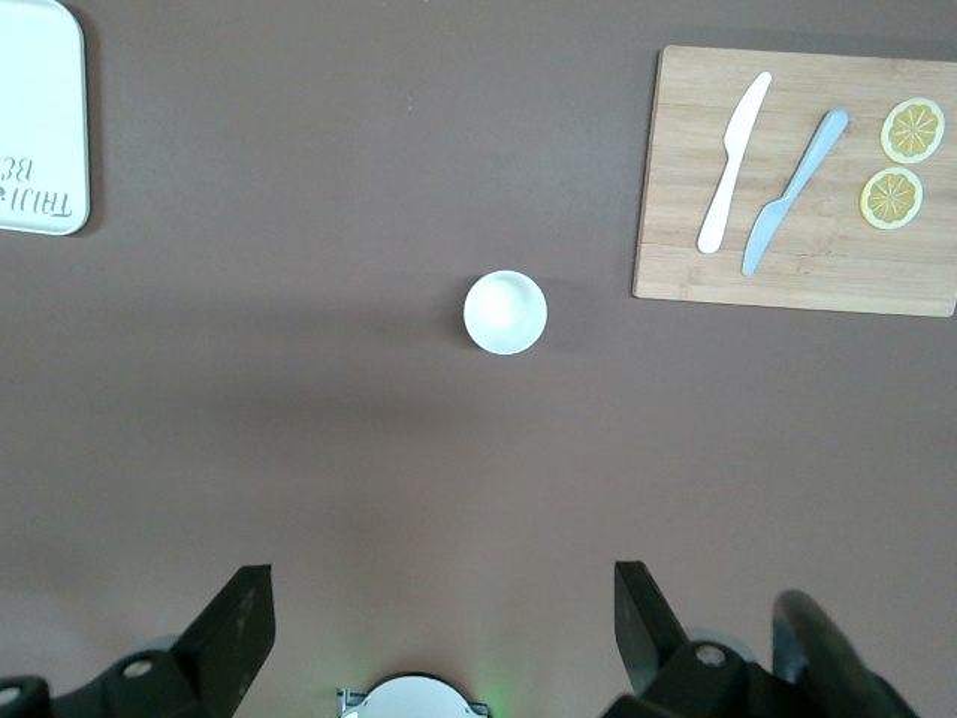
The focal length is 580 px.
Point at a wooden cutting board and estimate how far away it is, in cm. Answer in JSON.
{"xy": [829, 261], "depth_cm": 58.2}
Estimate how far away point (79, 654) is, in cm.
70.2
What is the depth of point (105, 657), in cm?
70.3
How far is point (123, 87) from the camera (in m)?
0.568
